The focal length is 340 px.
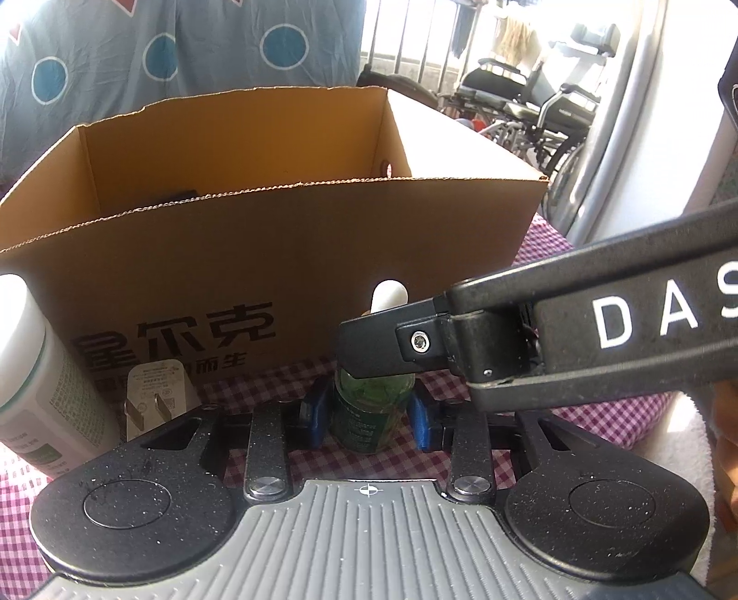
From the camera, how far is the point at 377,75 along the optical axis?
94.2 centimetres

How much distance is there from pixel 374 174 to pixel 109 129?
0.843ft

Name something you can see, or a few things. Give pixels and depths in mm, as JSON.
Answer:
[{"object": "white plug", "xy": [159, 399], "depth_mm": 102}, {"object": "cardboard box", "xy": [295, 258], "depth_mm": 131}, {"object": "little green dropper bottle", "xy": [371, 413], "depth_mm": 114}]

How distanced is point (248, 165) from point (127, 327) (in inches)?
8.21

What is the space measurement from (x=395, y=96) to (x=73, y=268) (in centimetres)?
28.0

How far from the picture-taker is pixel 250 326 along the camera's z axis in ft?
0.481

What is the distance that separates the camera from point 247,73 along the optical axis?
1.091 meters

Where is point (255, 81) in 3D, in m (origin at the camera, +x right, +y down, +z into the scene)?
(-0.465, -0.899, 1.132)

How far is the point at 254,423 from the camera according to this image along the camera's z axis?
86 mm

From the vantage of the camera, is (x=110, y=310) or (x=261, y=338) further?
(x=261, y=338)

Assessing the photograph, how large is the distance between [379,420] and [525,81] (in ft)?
5.696

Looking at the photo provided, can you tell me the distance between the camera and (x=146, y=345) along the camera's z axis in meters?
0.128

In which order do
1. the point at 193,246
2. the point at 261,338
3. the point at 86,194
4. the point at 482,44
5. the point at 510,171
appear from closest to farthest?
the point at 193,246 → the point at 261,338 → the point at 510,171 → the point at 86,194 → the point at 482,44

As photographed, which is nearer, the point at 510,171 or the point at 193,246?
the point at 193,246

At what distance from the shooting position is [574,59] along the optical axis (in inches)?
40.40

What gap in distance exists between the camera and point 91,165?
0.204 metres

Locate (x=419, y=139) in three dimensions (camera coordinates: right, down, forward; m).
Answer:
(0.039, -0.132, 0.253)

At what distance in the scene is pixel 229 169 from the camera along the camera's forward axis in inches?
10.72
